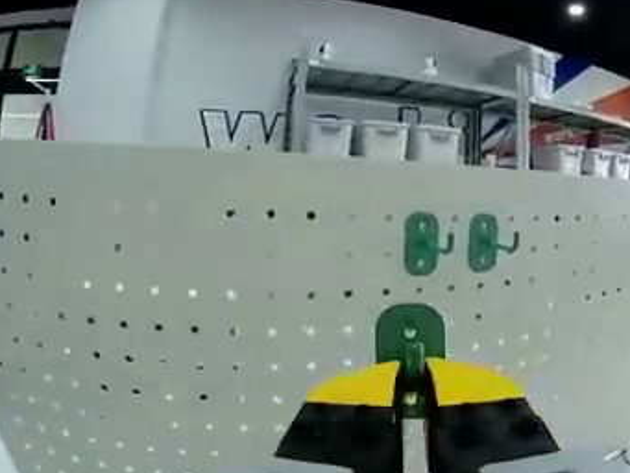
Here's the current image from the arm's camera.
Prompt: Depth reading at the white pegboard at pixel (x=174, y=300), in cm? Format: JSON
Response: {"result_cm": 24.3}

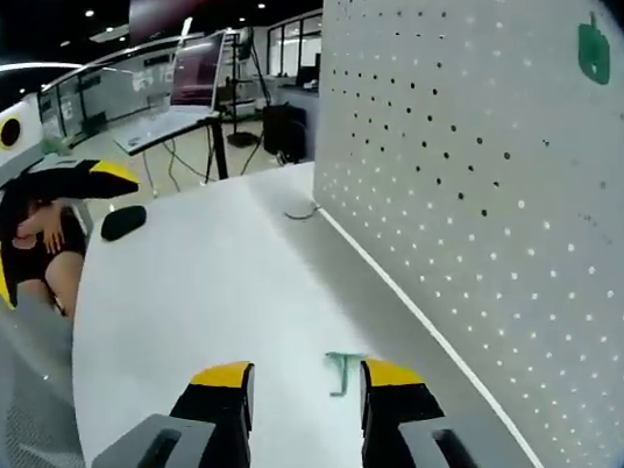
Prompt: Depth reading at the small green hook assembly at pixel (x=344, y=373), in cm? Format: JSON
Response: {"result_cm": 20.7}

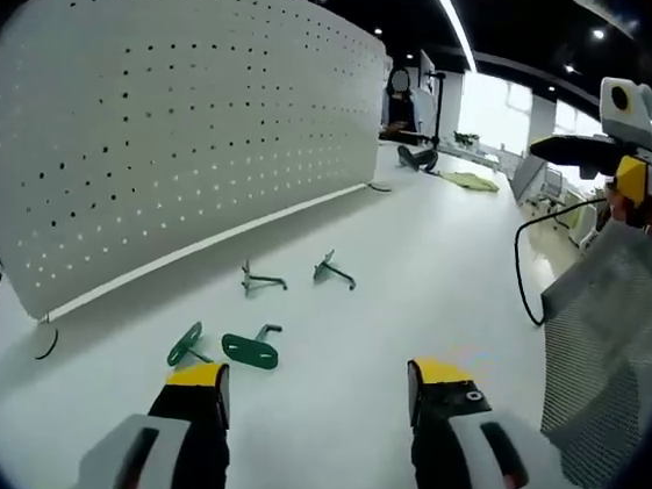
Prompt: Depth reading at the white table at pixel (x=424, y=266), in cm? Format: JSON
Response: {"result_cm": 29.7}

